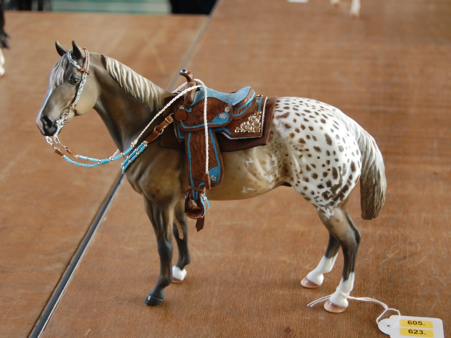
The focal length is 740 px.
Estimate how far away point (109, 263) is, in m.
0.763
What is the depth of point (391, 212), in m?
0.836
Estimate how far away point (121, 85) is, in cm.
62.0
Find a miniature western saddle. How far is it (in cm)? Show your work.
Location: (223, 135)
Edge pixels: (185, 211), (244, 87)
Span in the image = √((244 − 185)² + (211 − 87)²) = 137 px
Real span ≈ 11.7 cm
Depth = focal length × real span ÷ span in the image = 740 × 11.7 ÷ 137 = 63.2 cm
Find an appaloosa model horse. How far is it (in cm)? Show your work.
Location: (255, 171)
Edge pixels: (47, 95), (379, 209)
Span in the image = √((379 − 47)² + (209 − 95)²) = 351 px
Real span ≈ 30.2 cm
Depth = focal length × real span ÷ span in the image = 740 × 30.2 ÷ 351 = 63.7 cm
